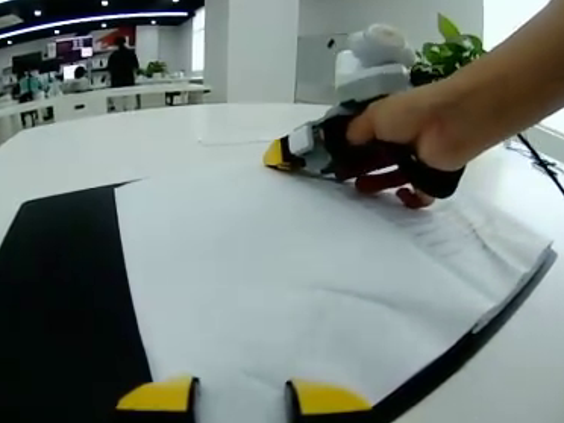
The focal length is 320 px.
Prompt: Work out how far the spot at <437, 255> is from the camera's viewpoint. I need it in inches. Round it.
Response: Maybe 8in.

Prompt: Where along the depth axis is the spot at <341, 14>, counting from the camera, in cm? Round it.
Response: Its depth is about 297cm.

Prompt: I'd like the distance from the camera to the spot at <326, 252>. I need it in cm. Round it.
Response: 21cm, roughly.

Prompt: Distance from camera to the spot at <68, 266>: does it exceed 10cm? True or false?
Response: True

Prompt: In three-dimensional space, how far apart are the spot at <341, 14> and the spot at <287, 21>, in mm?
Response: Roughly 755mm in a straight line.

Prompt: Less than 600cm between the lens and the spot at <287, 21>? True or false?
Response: True

